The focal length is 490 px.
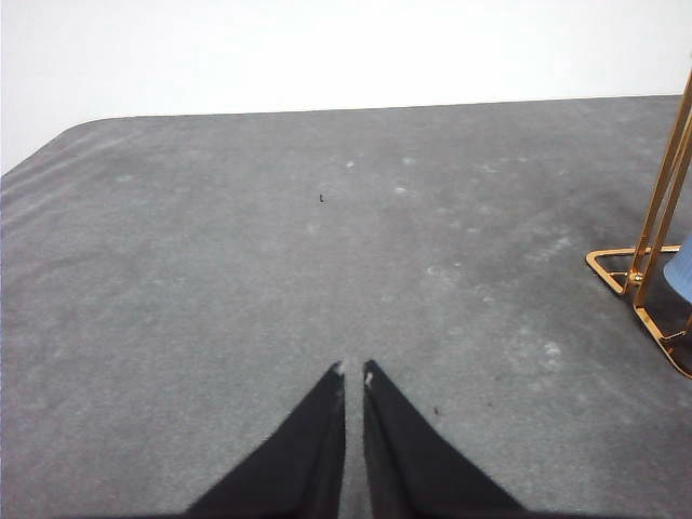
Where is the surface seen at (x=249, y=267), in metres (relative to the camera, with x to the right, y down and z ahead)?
(-0.080, 0.006, 0.372)

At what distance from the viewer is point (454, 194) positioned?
1.524 ft

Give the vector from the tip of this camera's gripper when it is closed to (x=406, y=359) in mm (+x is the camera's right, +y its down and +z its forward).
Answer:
(29, 29, 165)

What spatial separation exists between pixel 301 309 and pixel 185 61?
480 millimetres

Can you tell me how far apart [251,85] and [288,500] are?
2.223 feet

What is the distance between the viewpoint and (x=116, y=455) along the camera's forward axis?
0.241 m

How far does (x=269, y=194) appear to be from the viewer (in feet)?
1.567

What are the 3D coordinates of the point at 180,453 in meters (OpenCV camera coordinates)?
(-0.085, 0.095, 0.241)

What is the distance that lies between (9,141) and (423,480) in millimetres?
830

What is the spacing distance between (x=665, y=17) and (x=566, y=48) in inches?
5.15

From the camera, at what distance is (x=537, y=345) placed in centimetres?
29.5

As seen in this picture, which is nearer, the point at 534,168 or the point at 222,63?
the point at 534,168

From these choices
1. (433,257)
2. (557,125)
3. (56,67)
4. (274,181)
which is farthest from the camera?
(56,67)

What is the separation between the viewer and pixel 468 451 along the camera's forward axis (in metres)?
0.237

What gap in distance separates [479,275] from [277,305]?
0.146 m

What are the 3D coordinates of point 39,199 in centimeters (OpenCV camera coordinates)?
(-30.7, -5.9, 48.2)

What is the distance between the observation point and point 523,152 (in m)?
0.540

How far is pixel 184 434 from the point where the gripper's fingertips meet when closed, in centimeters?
16.5

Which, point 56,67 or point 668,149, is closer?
point 668,149

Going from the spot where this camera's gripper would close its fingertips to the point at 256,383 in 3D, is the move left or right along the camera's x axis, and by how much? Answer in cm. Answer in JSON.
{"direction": "left", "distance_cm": 5.6}

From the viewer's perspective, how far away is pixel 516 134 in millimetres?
589

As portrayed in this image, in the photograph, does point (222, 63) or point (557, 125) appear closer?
point (557, 125)

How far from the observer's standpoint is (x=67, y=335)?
1.035ft

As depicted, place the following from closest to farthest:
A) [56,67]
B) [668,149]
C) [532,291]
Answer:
[668,149]
[532,291]
[56,67]

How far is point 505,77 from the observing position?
68.0 centimetres

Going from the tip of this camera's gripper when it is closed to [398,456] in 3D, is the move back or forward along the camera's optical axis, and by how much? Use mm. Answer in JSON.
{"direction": "back", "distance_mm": 44}

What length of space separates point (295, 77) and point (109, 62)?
245 millimetres
